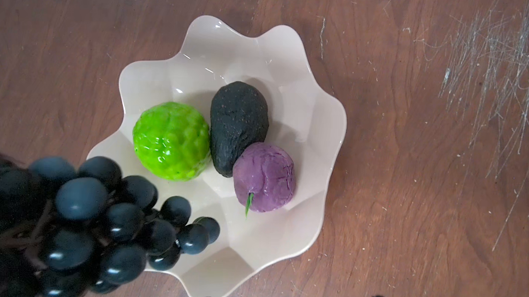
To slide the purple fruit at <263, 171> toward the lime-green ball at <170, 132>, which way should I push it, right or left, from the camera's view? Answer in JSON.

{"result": "left"}

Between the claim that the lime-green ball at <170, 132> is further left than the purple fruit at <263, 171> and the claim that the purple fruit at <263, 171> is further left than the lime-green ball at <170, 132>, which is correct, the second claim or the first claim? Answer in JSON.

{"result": "the first claim"}

